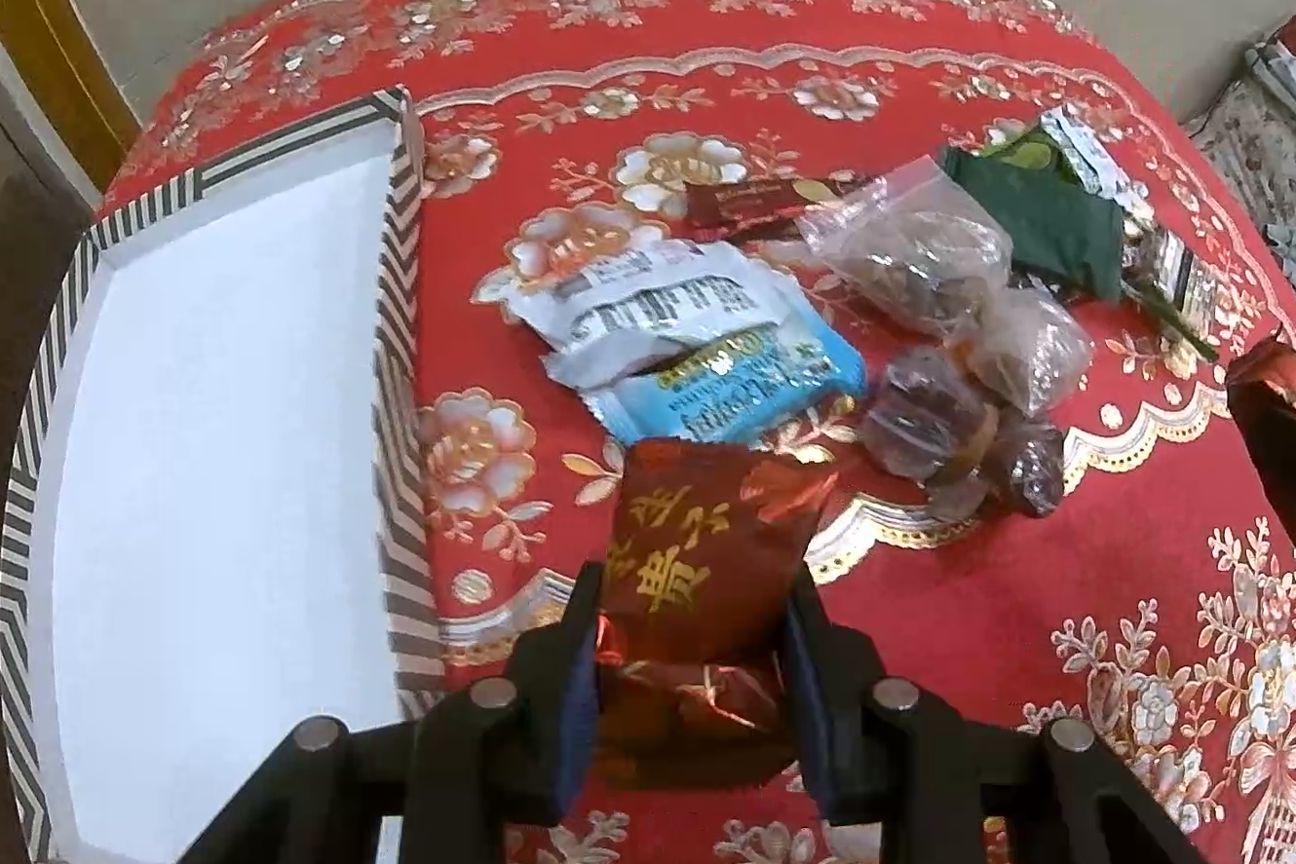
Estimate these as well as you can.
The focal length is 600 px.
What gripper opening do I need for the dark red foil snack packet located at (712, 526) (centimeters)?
Roughly 3.1 centimeters.
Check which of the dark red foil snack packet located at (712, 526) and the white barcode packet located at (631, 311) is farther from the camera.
It's the white barcode packet.
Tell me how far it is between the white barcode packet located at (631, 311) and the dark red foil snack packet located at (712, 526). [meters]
~0.096 meters
